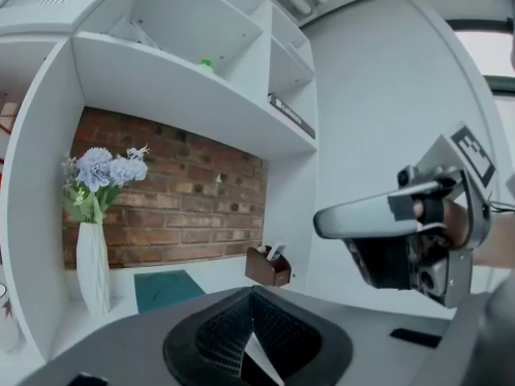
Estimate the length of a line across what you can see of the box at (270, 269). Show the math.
Actual size ≈ 17.3 cm
Endpoints: (246, 264), (290, 274)
Size in the image = √((290 − 246)² + (274 − 264)²) = 45 px
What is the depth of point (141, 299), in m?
0.254
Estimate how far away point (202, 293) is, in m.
0.329
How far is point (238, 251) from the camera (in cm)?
69.7
